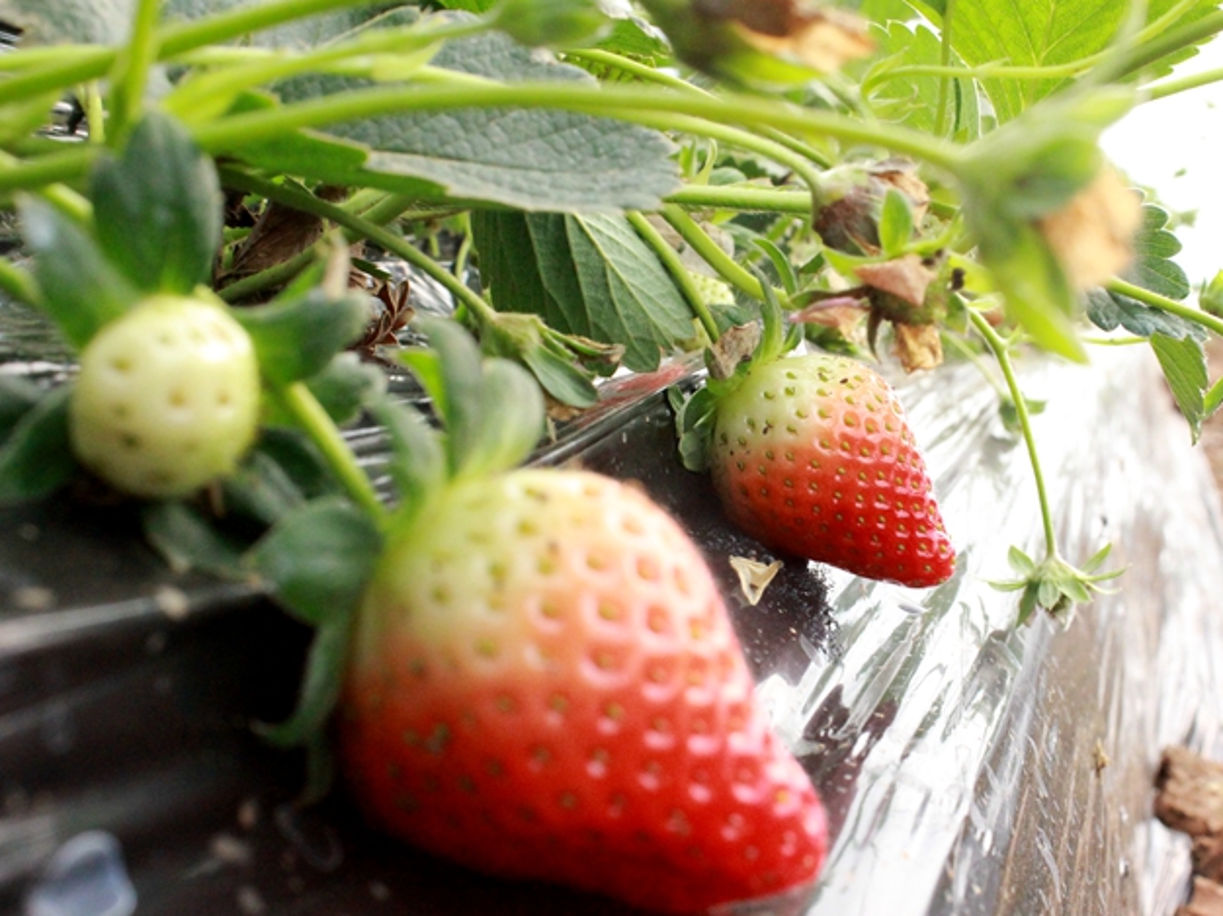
The unripe white strawberry near (167,397) has a width of 1.7 centimetres.
From where the picture was taken, the plant stem near (565,98) is about 12.3 centimetres away.
The true width of the ripe red strawberry near (569,702) is 3.5 centimetres.
A straight line from the strawberry calyx near (421,485) to the ripe red strawberry near (569,702) would be 2.3 centimetres long.
Based on the photo, the length of the strawberry calyx near (421,485) is estimated at 3.9 centimetres.
